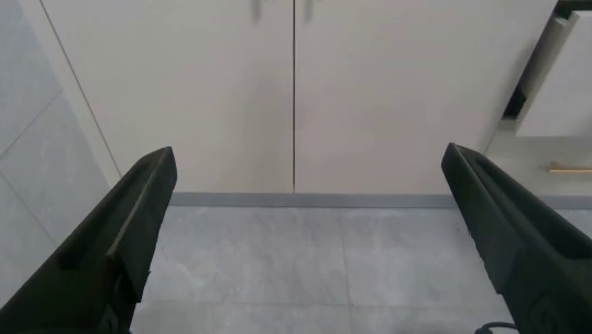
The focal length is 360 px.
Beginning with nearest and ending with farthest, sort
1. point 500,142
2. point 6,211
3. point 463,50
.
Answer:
point 6,211, point 463,50, point 500,142

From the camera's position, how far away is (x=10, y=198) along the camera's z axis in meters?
0.52

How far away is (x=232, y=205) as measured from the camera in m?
0.99

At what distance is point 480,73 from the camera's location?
0.66m

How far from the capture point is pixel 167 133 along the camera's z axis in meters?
0.74

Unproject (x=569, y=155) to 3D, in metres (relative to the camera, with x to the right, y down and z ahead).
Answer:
(0.613, -0.025, 0.816)

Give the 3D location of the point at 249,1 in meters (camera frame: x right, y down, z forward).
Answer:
(-0.074, -0.260, 0.566)

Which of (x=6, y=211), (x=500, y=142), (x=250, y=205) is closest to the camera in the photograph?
(x=6, y=211)

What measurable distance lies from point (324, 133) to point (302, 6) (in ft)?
0.87

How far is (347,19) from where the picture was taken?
0.59 metres

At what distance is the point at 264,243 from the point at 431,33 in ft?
1.98

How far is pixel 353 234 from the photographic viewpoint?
3.093 feet

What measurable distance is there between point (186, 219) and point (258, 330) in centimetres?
35.9

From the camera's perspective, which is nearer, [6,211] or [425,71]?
[6,211]

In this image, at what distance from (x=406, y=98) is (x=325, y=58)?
182mm

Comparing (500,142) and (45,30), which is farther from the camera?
(500,142)

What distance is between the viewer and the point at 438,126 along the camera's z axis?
2.452ft

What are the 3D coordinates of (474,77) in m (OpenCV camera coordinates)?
(0.328, -0.164, 0.669)

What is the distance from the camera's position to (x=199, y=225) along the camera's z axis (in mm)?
950

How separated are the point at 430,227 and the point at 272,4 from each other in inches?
27.22

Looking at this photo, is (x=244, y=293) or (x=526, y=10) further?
(x=244, y=293)

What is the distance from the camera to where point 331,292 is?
828 millimetres

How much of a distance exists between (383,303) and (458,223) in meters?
0.32
